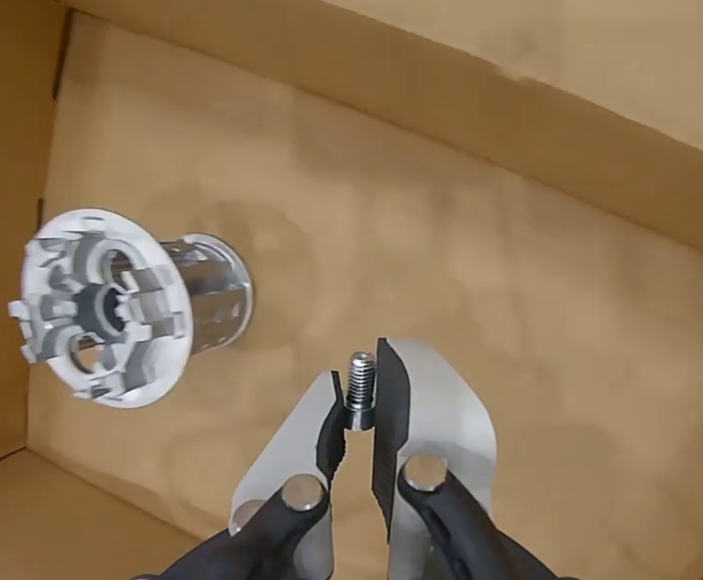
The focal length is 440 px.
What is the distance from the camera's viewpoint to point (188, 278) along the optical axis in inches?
5.65

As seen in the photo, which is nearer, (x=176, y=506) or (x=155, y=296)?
(x=155, y=296)

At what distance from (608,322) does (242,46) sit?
0.503ft

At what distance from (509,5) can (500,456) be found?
14.7 cm

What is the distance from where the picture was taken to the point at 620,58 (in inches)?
3.22

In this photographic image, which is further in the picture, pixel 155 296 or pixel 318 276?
pixel 318 276

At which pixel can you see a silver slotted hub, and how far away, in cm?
(115, 310), 13.5 cm

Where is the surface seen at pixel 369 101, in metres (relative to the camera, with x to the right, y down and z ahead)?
(0.006, -0.059, 0.148)

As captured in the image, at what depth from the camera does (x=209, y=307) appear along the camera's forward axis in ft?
0.496

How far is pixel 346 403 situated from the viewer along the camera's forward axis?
0.110 metres

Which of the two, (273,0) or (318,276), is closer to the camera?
(273,0)

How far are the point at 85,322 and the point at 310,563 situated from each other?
101 millimetres

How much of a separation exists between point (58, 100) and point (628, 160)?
0.215 metres

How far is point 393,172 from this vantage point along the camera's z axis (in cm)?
16.5

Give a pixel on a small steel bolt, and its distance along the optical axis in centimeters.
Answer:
(359, 391), 11.0 centimeters

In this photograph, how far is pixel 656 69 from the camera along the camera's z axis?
0.262 feet

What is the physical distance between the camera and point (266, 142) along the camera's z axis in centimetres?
17.8

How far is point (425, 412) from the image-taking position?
0.091 m

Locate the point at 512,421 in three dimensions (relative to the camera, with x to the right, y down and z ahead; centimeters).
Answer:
(6.2, 5.2, 16.2)
